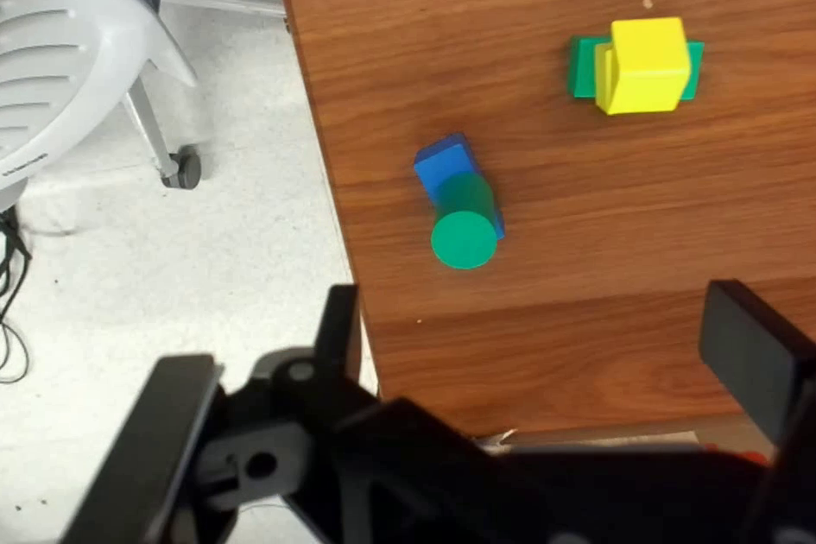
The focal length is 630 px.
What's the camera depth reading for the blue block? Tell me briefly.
Maybe 13.2 inches.
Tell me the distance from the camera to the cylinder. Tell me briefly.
Approximately 11.0 inches.
